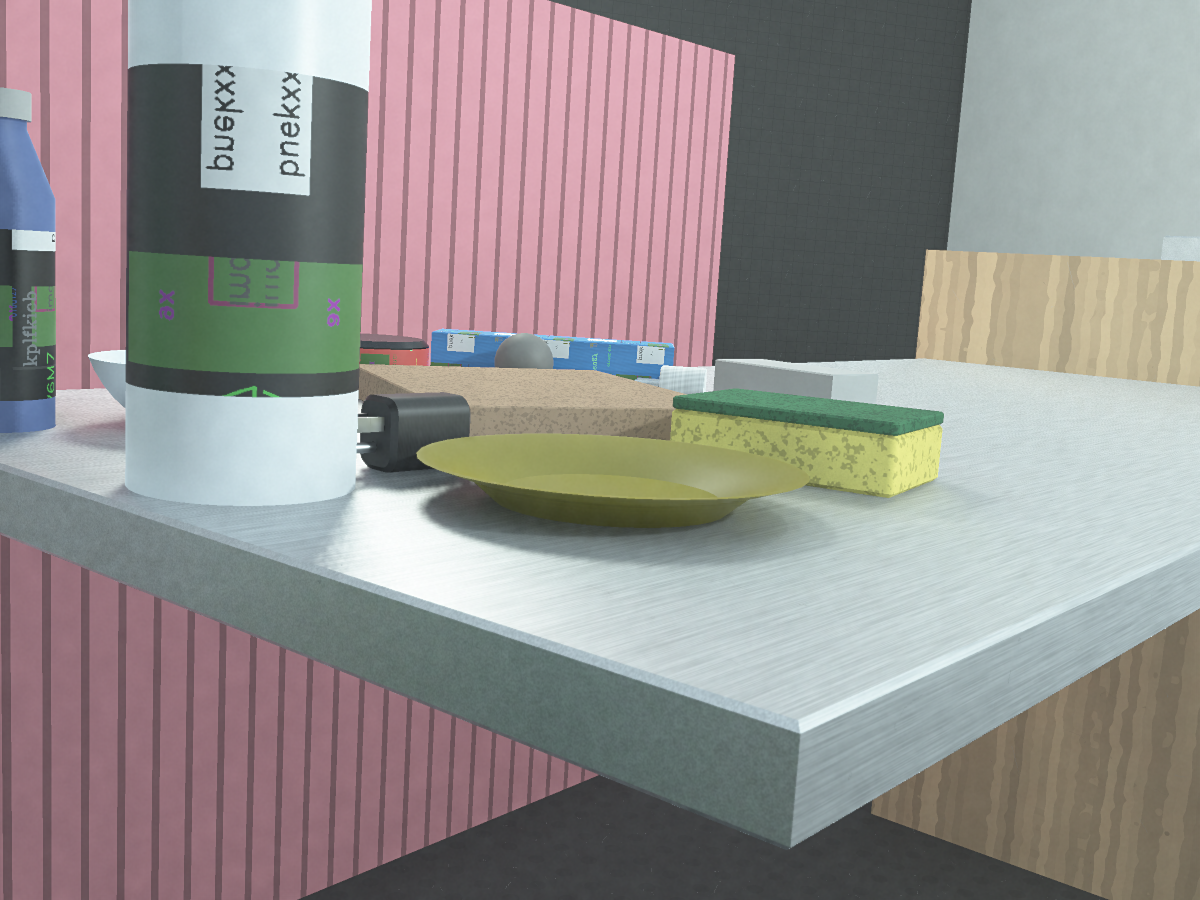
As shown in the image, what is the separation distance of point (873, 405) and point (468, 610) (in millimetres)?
338

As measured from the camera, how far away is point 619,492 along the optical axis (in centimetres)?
51.1

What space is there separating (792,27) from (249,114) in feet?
12.62

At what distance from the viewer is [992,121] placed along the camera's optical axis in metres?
4.06

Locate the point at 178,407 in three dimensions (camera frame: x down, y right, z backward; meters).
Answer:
(-0.015, -0.152, -0.454)

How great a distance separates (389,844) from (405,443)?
1.10 metres

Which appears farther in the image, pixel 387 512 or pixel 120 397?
pixel 120 397

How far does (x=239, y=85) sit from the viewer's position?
43.7 cm

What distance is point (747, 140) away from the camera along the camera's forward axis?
13.199 feet

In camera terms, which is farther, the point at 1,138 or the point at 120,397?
the point at 120,397

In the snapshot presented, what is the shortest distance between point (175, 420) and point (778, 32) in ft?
12.62

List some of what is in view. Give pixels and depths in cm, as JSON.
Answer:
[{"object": "plate", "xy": [612, 477], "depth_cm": 54.6}]

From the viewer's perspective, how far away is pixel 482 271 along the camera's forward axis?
1.50m

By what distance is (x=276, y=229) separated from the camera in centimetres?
44.8

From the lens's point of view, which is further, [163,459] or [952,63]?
[952,63]

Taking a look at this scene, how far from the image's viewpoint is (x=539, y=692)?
0.32 meters

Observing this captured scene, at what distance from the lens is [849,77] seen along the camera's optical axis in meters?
4.09

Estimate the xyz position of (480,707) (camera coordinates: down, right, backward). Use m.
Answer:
(0.069, -0.032, -0.335)
